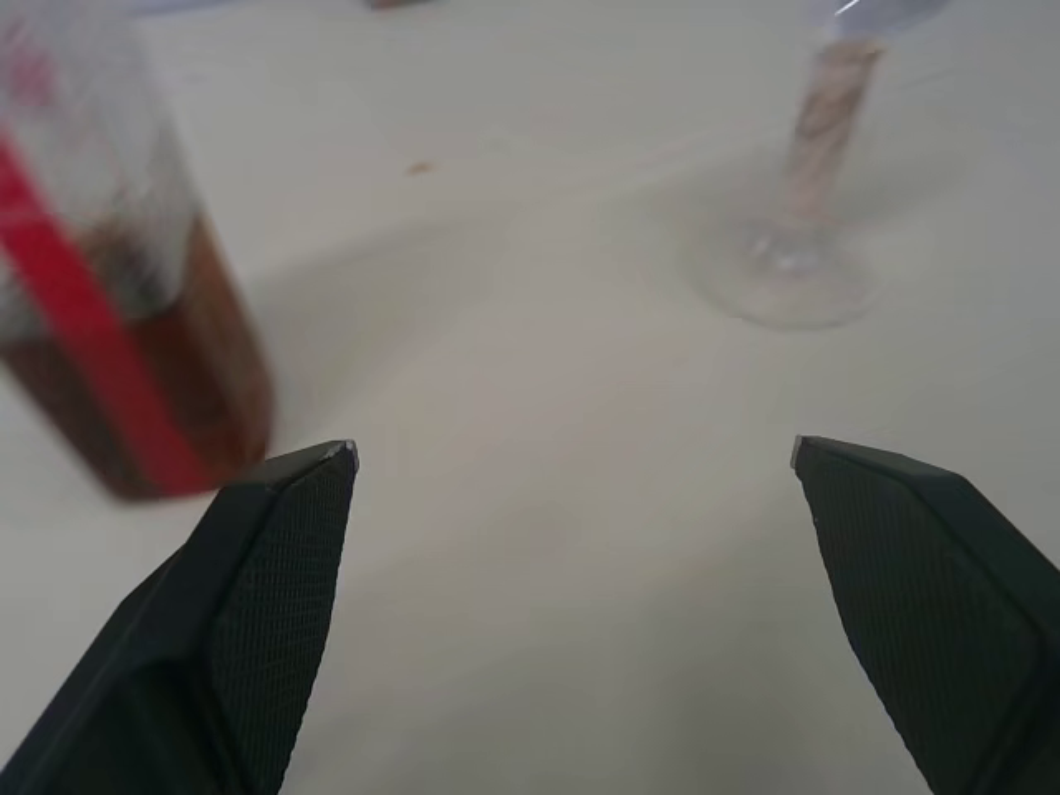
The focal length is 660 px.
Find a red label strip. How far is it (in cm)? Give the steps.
Pixel: (78, 313)
Opposite edges: (57, 340), (112, 306)
Size in the image = sqrt((112 - 57)**2 + (340 - 306)**2) = 65 px
True size ~ 1.3 cm
Distance = focal length * true size / size in the image = 660 * 1.3 / 65 = 13.2 cm
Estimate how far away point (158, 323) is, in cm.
13.5
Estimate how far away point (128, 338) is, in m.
0.133
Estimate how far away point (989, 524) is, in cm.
6.9
